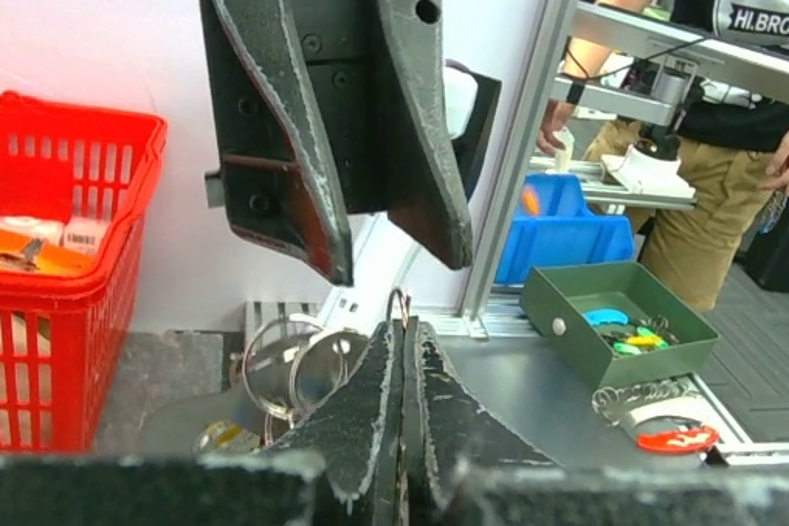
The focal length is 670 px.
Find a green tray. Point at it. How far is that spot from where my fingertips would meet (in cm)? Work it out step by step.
Where the fingertips would meet: at (405, 337), depth ≈ 14.9 cm
Green tray: at (583, 348), depth ≈ 83.4 cm
Ahead = object depth - fingertip depth = 83.4 - 14.9 = 68.5 cm
Right of the fingertips ≈ 21.3 cm
Down from the fingertips ≈ 10.0 cm
Straight-line distance = √(ahead² + right² + down²) = √(68.5² + 21.3² + 10.0²) = 72.4 cm
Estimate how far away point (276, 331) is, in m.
0.793
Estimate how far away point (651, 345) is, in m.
0.908
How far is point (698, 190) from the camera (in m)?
1.417
